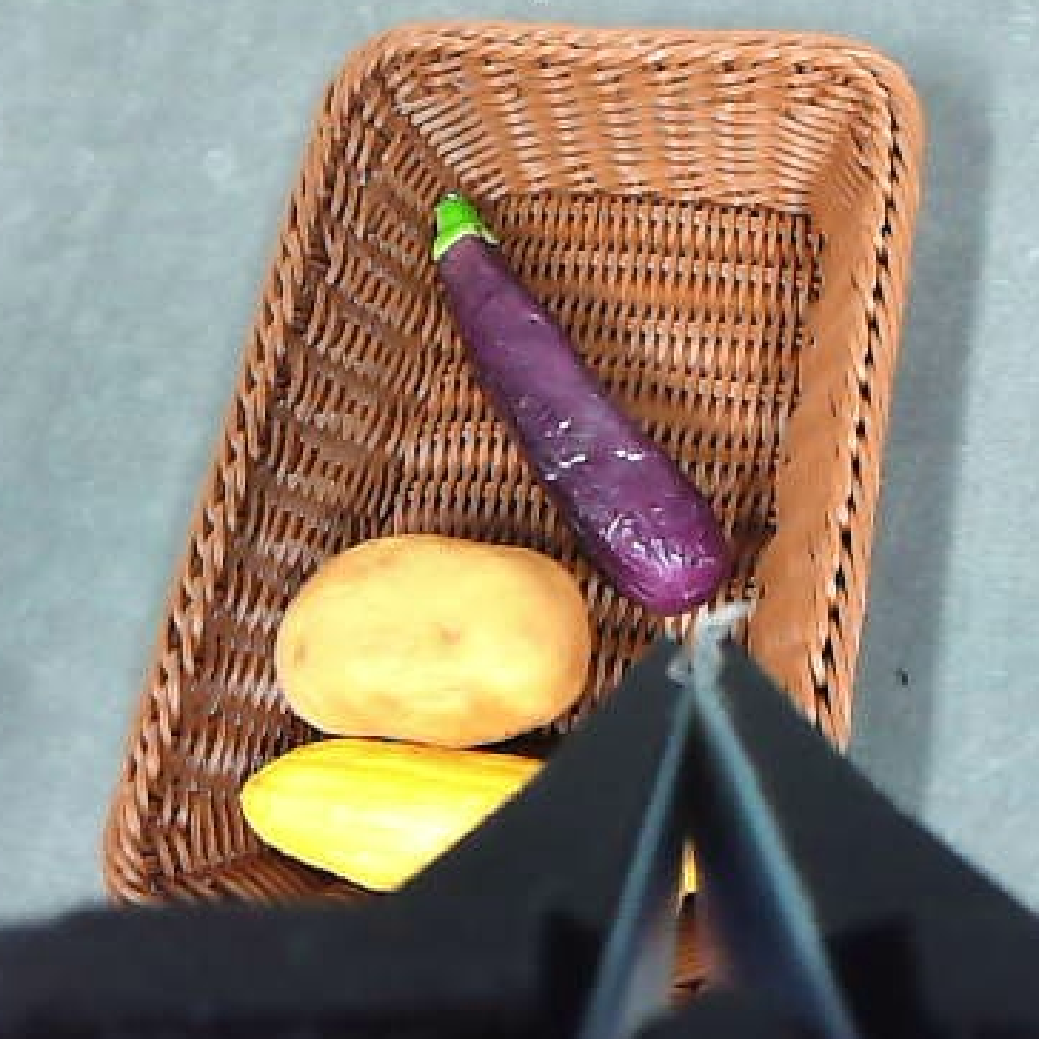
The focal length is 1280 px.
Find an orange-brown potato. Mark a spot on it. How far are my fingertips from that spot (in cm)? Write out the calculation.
Where the fingertips would meet: pixel (709, 661), depth ≈ 13.4 cm
Orange-brown potato: pixel (435, 635), depth ≈ 34.4 cm
Ahead = object depth - fingertip depth = 34.4 - 13.4 = 21.0 cm
Right of the fingertips ≈ -7.4 cm
Down from the fingertips ≈ 3.4 cm
Total distance = sqrt(ahead^2 + right^2 + down^2) = sqrt(21.0^2 + (-7.4)^2 + 3.4^2) = 22.5 cm
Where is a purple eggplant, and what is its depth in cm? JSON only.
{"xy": [580, 426], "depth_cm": 37.9}
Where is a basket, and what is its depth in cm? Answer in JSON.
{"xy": [857, 375], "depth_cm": 35.9}
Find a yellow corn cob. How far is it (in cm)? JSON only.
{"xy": [381, 806], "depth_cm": 34.9}
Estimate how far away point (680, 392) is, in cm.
42.7
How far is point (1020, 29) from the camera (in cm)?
46.4
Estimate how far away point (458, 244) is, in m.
0.421
